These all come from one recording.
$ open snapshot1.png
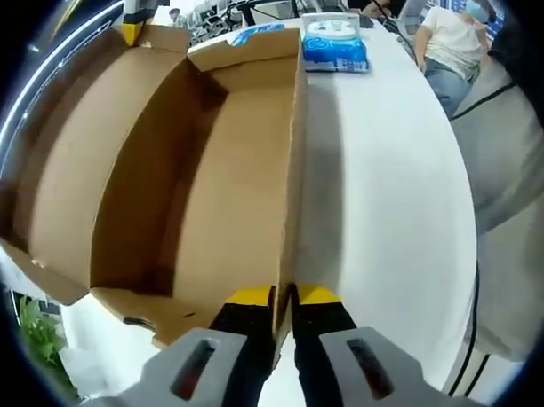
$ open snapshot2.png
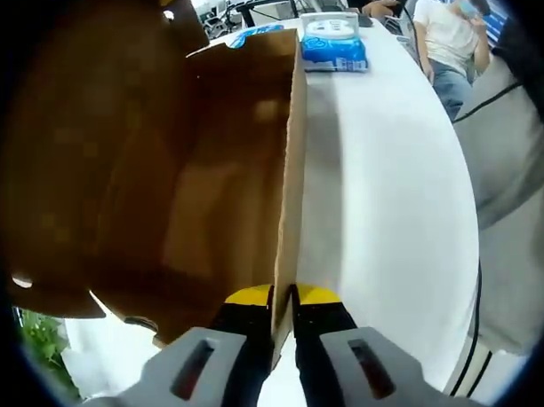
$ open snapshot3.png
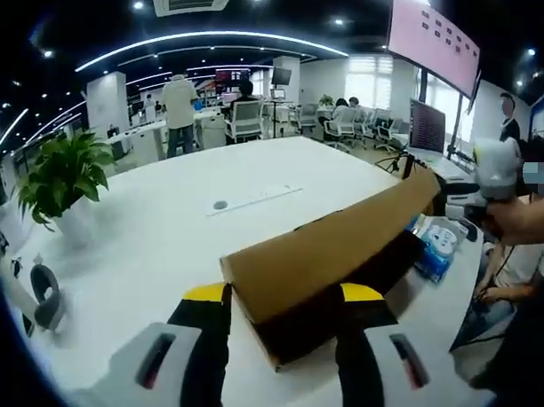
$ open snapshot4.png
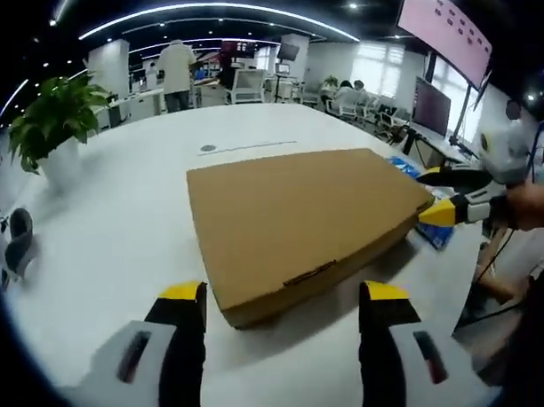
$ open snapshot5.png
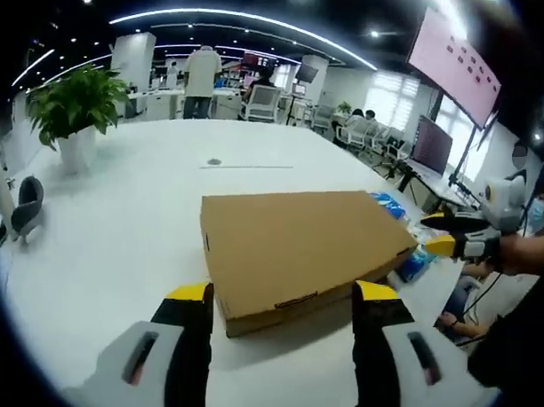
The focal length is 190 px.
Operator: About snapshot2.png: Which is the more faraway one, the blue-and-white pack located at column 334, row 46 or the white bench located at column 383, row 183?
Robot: blue-and-white pack
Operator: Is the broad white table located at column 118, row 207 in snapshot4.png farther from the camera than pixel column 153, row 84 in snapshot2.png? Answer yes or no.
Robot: yes
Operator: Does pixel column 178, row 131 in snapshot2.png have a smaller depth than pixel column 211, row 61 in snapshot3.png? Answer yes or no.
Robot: yes
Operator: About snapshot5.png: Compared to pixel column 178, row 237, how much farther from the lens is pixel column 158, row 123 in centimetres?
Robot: 48.8
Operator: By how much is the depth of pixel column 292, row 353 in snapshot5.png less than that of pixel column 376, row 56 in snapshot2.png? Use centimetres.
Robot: 4.5
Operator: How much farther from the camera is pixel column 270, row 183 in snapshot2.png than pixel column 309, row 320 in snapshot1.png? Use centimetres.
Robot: 10.7
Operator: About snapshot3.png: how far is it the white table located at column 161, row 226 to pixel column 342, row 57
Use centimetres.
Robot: 606.7
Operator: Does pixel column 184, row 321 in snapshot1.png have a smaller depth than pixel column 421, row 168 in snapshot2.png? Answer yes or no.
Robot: yes
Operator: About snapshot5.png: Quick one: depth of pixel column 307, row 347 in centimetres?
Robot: 17.5
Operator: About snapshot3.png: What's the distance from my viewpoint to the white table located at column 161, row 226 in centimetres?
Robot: 41.6
